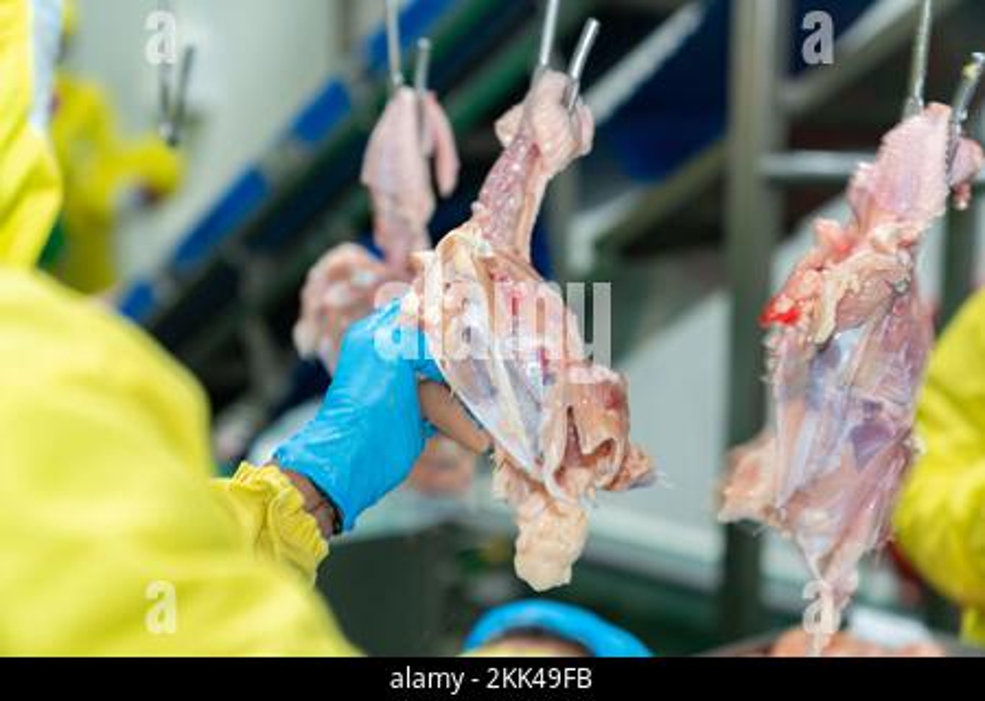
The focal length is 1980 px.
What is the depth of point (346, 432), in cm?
122.7
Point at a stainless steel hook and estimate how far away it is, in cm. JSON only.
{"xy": [423, 82], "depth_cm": 131.7}
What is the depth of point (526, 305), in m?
1.185
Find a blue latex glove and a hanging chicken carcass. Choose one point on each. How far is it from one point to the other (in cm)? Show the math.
Blue latex glove: at (366, 417), depth ≈ 122.4 cm
Hanging chicken carcass: at (395, 242), depth ≈ 139.1 cm
Difference in the image plane ≈ 11.8 cm
Depth difference = 139.1 - 122.4 = 16.7 cm
Straight-line distance = √(difference in the image plane² + depth difference²) = √(11.8² + 16.7²) = 20.4 cm
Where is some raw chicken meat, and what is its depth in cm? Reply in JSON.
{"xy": [528, 345], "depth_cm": 118.0}
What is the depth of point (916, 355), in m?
1.238
